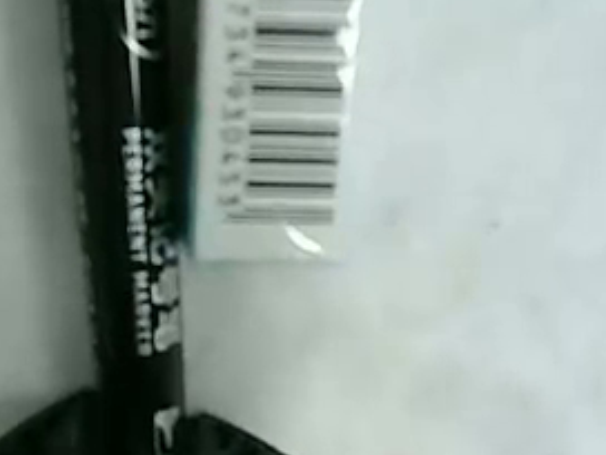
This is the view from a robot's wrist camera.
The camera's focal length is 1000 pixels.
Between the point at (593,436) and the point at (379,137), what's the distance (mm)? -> 58
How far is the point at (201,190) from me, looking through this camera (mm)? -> 124
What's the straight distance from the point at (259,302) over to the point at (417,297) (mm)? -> 23
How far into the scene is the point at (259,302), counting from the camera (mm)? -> 143
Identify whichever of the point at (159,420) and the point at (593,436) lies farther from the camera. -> point at (593,436)
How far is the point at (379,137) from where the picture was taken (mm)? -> 138
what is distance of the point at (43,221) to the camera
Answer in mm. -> 136
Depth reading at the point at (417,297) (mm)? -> 146
